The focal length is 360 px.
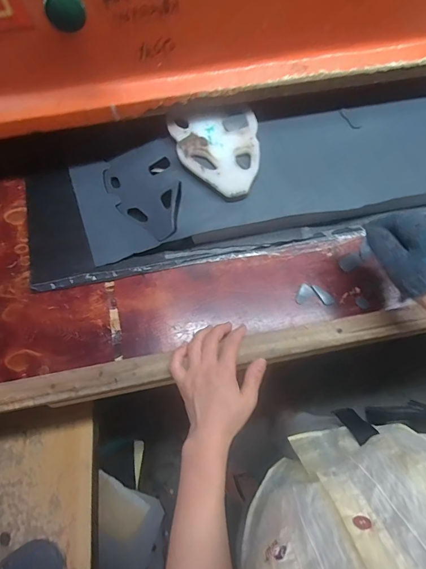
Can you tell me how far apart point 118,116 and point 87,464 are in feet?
1.710

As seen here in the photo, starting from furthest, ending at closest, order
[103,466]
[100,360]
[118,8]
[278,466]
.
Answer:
1. [103,466]
2. [278,466]
3. [100,360]
4. [118,8]

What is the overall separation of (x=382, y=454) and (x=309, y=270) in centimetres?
26.4

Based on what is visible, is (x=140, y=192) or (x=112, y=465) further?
(x=112, y=465)

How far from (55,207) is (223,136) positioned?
266 millimetres

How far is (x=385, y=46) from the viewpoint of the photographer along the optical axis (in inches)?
18.05

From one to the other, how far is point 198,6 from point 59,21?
14.1 centimetres

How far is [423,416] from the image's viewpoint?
1.212 m

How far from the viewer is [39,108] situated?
1.403 feet

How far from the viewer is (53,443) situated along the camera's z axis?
0.582 metres

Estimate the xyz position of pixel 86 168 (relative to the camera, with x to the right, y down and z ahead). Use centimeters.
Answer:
(-19.3, -17.7, 54.7)

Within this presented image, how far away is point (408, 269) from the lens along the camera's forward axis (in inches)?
14.75

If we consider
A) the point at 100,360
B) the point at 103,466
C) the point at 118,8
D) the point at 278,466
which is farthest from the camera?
the point at 103,466

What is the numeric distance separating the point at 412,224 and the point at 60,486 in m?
0.623

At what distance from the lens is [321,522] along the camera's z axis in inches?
10.14

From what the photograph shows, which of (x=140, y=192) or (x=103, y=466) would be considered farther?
(x=103, y=466)

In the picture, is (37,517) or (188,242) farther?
(37,517)

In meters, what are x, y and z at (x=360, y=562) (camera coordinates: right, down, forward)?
(0.089, 0.168, 0.216)

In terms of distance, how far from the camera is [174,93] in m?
0.443

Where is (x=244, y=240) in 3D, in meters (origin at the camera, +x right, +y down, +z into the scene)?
(0.045, -0.062, 0.509)

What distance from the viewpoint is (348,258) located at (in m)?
0.511

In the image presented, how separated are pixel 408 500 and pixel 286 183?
1.264 ft

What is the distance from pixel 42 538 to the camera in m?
0.542
